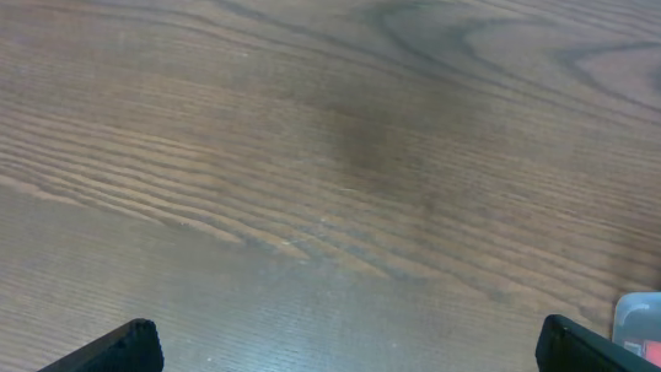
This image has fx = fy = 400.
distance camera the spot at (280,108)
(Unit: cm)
About 39.0 cm from the camera.
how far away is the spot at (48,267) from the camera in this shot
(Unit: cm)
36.0 cm or so.
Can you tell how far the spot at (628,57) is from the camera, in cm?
39.2 cm.
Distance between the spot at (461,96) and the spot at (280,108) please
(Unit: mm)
Around 176 mm.
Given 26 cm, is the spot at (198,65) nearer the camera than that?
Nope
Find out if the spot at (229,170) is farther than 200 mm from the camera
Yep
